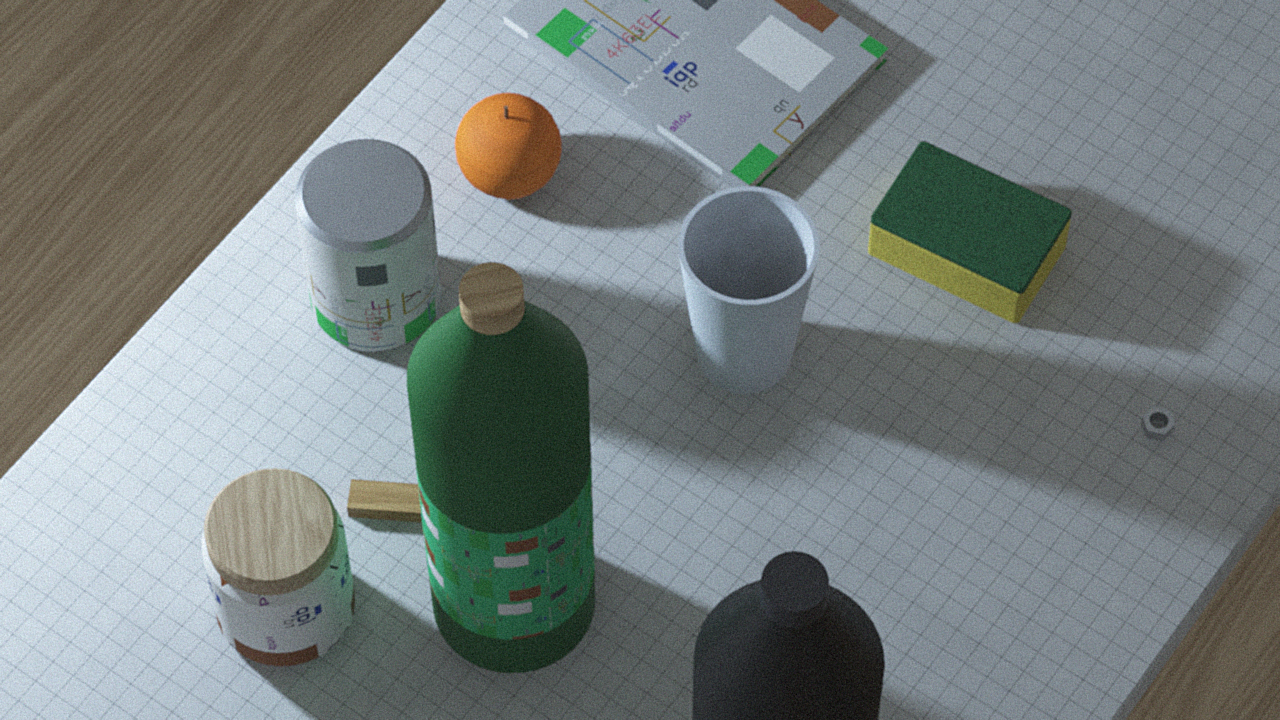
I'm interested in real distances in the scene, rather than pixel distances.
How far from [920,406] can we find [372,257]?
317 millimetres

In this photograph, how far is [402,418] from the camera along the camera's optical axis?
1.96m

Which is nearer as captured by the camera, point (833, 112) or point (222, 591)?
point (222, 591)

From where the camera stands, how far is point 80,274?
2992mm

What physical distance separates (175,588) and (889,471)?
39.4cm

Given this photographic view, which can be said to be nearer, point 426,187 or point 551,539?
point 551,539

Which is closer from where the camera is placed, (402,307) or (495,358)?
(495,358)

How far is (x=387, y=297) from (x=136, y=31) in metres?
1.26

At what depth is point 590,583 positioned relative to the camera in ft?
6.09

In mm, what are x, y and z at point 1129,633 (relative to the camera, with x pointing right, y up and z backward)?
(262, -146, -1890)

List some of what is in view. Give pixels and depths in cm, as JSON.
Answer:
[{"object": "cup", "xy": [747, 265], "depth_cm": 195.6}, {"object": "book", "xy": [710, 70], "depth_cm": 206.8}]

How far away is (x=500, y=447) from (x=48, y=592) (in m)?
0.35

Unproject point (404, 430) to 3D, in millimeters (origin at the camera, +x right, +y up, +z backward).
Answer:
(-130, -39, -1957)

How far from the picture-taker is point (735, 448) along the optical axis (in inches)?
76.77

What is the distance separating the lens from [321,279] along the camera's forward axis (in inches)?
76.07

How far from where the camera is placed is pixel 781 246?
1.93 meters

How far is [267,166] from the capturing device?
10.003 ft

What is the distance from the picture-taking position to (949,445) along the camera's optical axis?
76.79 inches
